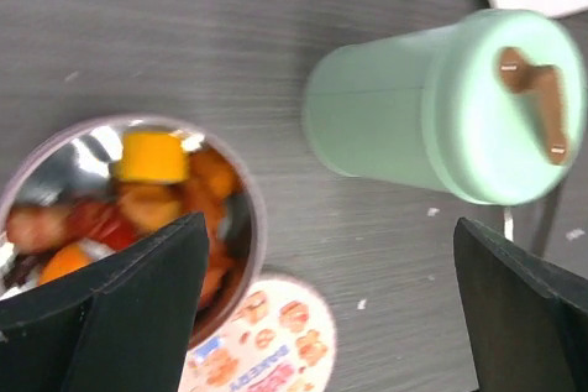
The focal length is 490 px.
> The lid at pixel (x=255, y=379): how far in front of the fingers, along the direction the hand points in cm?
About 2.3 centimetres
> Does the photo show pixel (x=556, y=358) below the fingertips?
Yep
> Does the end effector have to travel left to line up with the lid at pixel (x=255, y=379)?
Yep
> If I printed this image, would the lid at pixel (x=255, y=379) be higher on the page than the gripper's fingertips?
Nope
